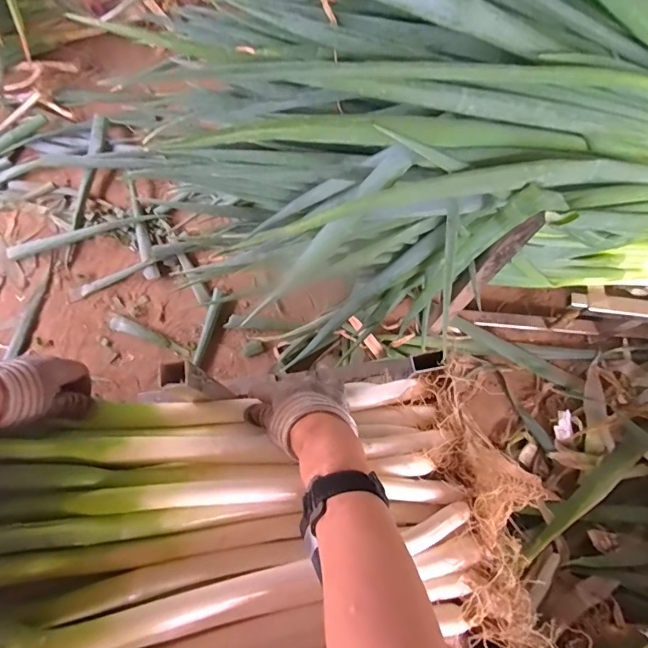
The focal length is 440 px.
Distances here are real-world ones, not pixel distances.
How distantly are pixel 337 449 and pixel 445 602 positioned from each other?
0.583ft

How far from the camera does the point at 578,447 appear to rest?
703 mm

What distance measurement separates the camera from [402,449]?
17.32 inches

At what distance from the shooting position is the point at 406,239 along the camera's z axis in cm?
48.7

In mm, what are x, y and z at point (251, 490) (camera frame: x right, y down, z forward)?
(-67, 155, 405)

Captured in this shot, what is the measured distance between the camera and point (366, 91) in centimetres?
33.5

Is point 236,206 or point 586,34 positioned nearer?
point 586,34

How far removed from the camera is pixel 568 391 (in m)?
0.74

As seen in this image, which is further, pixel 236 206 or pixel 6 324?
pixel 6 324

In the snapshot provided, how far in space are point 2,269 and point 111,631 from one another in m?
0.81

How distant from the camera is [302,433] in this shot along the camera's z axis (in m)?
0.39

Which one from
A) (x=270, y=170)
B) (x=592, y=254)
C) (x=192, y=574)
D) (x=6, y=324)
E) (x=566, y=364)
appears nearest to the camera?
(x=192, y=574)

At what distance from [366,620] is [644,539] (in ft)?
1.95

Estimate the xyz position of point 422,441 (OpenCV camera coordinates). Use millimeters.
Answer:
(101, 119, 443)

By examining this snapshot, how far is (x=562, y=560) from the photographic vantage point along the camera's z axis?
629mm

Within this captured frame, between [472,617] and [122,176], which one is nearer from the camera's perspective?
[472,617]

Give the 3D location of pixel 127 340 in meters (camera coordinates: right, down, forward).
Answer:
(-0.381, 0.032, 0.843)

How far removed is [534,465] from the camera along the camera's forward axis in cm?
71.1

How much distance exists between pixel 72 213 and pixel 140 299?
249mm

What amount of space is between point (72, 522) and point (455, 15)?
512mm

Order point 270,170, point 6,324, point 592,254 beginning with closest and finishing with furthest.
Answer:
1. point 270,170
2. point 592,254
3. point 6,324

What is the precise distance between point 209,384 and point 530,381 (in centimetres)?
54.3

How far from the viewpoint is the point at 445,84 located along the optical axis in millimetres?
337
